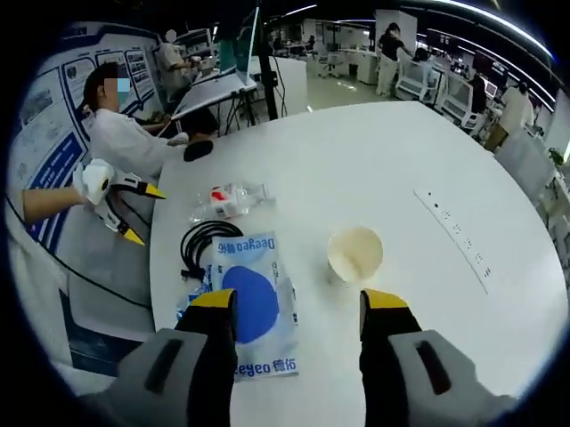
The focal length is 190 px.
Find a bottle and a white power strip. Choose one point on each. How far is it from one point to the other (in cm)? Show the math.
Bottle: at (230, 200), depth ≈ 30.4 cm
White power strip: at (432, 202), depth ≈ 32.4 cm
Gap across the image ≈ 40.4 cm
Depth gap = 32.4 - 30.4 = 2.0 cm
Total distance = √(gap across the image² + depth gap²) = √(40.4² + 2.0²) = 40.4 cm
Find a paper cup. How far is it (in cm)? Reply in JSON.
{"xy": [354, 253], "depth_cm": 21.2}
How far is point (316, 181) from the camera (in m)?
0.386
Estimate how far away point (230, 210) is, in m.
0.315
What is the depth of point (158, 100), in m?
2.655
